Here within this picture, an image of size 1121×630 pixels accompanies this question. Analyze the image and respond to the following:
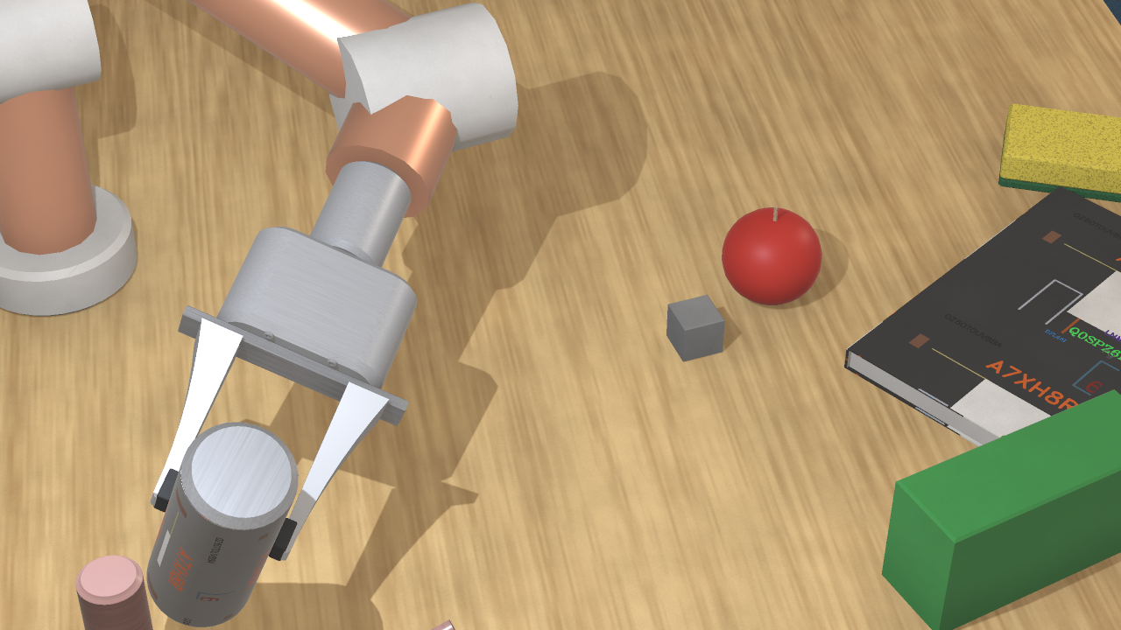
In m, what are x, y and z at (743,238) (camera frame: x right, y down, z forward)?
(0.111, -0.047, 1.272)

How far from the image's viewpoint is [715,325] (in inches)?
49.27

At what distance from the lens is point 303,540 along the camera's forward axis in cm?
114.9

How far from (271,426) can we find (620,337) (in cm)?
21.9

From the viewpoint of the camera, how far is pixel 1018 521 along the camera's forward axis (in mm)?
1069

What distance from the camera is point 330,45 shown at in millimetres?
1129

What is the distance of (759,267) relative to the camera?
1266mm

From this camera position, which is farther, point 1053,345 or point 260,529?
point 1053,345

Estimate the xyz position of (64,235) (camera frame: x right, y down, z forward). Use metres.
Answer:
(-0.303, -0.048, 1.278)

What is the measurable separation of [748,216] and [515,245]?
0.16m

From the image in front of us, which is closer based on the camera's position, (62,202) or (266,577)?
(266,577)

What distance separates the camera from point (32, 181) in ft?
4.09

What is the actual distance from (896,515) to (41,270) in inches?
21.13

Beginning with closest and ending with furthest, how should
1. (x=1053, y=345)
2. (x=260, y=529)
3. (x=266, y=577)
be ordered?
(x=260, y=529) < (x=266, y=577) < (x=1053, y=345)

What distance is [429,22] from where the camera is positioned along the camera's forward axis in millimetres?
1136

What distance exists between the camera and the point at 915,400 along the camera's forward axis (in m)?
1.23

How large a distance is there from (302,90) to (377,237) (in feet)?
1.39
